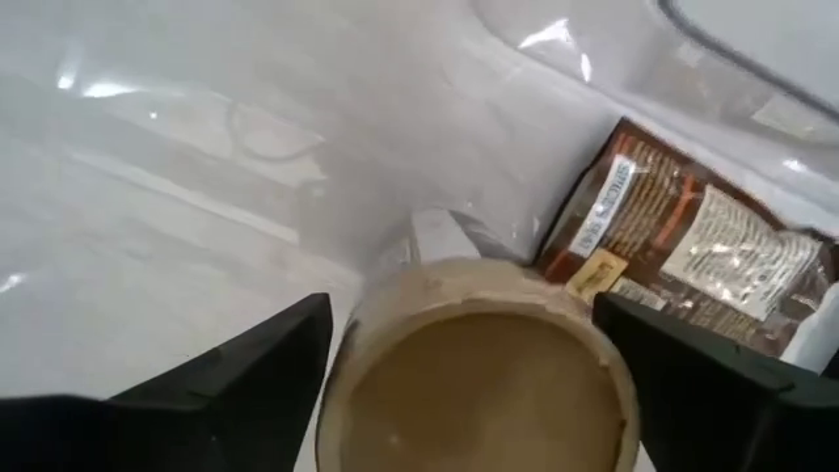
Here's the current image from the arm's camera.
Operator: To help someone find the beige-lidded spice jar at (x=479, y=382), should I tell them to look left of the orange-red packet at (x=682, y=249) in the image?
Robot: Yes.
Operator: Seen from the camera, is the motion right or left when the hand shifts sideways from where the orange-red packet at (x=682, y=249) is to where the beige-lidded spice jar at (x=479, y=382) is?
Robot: Left.
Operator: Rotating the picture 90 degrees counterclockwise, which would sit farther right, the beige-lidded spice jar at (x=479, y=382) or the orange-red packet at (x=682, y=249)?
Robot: The beige-lidded spice jar.
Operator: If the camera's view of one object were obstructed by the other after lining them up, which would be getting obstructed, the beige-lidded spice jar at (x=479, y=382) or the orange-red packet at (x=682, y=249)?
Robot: The orange-red packet.
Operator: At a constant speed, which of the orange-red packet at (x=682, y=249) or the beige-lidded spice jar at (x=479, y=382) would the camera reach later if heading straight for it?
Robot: The orange-red packet.
